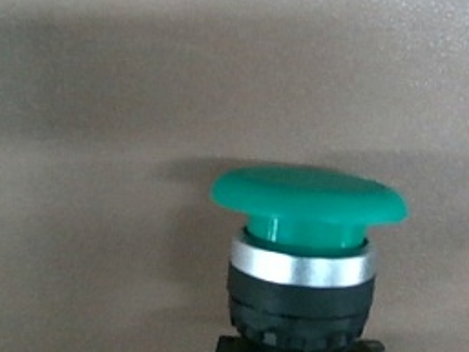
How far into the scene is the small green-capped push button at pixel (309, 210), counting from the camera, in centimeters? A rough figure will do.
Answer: 13 centimeters
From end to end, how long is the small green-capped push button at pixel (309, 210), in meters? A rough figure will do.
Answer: 0.03 meters
